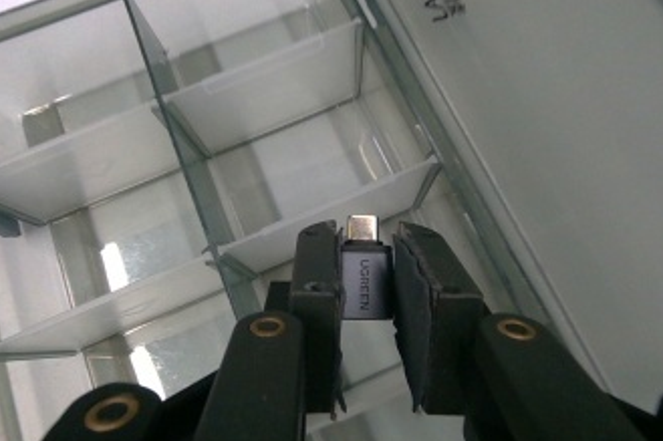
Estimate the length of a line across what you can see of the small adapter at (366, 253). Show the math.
True span ≈ 2.2 cm
Edge pixels: (366, 216), (366, 319)
Span in the image = 319 - 216 = 103 px
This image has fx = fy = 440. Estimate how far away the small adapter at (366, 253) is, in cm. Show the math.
Depth = focal length * true span / span in the image = 440 * 2.2 / 103 = 9.4 cm
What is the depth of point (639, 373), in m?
0.138
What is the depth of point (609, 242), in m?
0.149
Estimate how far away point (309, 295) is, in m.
0.072
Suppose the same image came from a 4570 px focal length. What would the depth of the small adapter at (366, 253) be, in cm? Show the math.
Depth = focal length * true span / span in the image = 4570 * 2.2 / 103 = 97.6 cm
